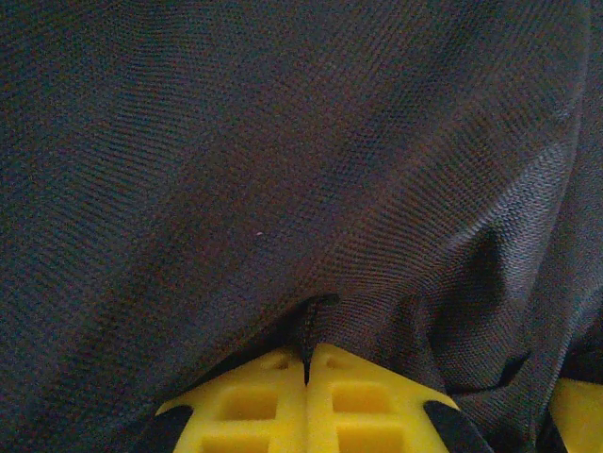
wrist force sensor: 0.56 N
Q: What is the distance between the camera and the spot at (283, 160)? (in millimetres) No need to be exact.
A: Approx. 68 millimeters
Q: Give me the depth of the spot at (101, 325). (in millimetres) No need to be exact.
A: Approx. 64 millimeters
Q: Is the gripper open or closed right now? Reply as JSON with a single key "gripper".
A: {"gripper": "closed"}
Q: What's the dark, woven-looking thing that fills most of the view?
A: It's a piece of dark fabric with folds in it, though I can't tell what item it belongs to.
Q: Is the separation between the spot at (78, 394) and the camera under 30 millimeters? (yes/no)
A: No
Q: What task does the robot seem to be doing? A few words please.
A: gripping or handling dark fabric
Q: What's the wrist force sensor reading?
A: The wrist force sensor reads 0.56 N.
